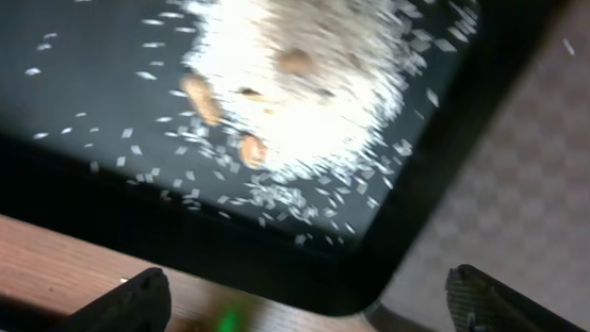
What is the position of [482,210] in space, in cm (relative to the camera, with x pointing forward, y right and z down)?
(20.1, 11.2, 2.6)

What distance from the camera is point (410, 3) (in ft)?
0.518

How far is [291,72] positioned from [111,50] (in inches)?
3.66

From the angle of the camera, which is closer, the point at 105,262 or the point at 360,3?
the point at 360,3

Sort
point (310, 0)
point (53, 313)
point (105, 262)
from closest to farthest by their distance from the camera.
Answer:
1. point (310, 0)
2. point (105, 262)
3. point (53, 313)

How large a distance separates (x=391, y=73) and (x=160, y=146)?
131mm

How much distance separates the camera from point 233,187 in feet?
0.673

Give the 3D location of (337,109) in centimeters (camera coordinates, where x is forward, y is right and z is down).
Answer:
(17.5, 2.1, -2.9)

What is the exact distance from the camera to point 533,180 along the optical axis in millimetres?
191

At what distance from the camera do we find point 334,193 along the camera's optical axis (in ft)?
0.664

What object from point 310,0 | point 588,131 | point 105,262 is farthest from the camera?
point 105,262

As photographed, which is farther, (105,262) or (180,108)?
(105,262)

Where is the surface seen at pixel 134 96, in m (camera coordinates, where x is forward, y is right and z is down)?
(0.186, -0.085, -0.037)

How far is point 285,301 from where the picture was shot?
0.187 meters

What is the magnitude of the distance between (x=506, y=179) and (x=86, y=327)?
0.204 m

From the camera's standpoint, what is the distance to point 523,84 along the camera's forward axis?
0.556 feet

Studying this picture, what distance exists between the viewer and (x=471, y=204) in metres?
0.200

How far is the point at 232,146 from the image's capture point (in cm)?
19.4

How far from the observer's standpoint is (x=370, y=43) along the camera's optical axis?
0.164m

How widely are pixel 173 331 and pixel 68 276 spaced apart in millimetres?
84

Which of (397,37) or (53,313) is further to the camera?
(53,313)

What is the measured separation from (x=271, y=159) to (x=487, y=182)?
0.124 meters

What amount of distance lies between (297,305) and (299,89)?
11.5 centimetres
